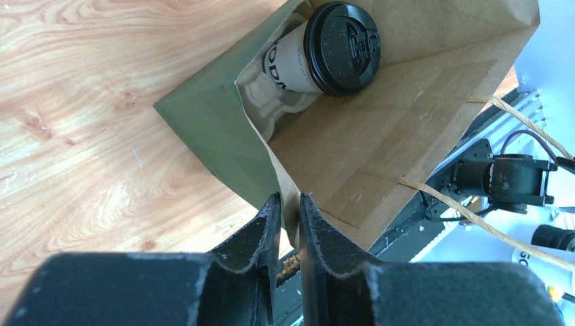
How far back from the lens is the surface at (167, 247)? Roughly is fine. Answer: About 36 centimetres from the camera.
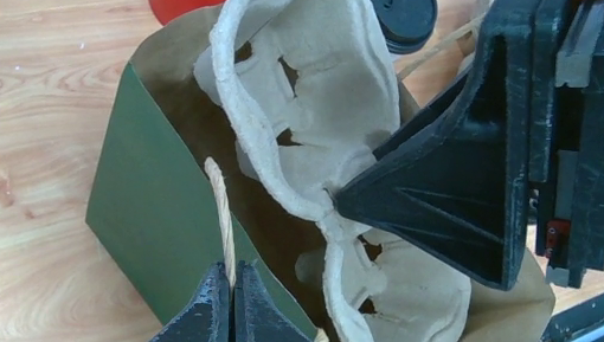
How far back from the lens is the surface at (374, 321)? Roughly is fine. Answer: About 29 centimetres from the camera.
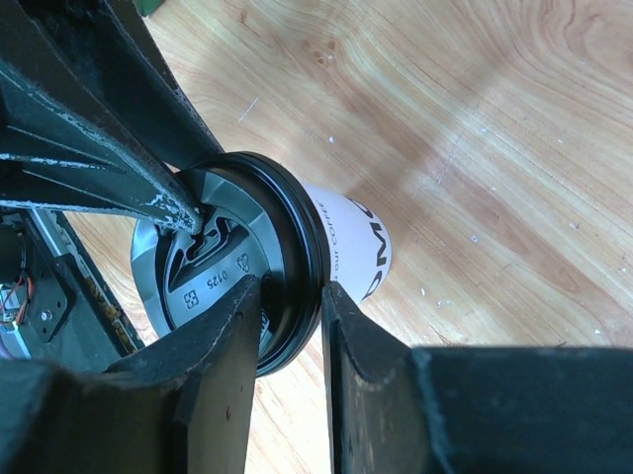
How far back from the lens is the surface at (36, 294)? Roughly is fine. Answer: About 43 centimetres from the camera.
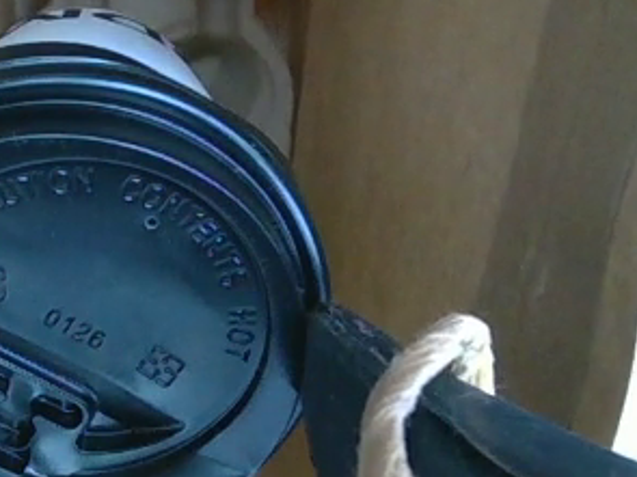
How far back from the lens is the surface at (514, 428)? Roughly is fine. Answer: About 10 centimetres from the camera.
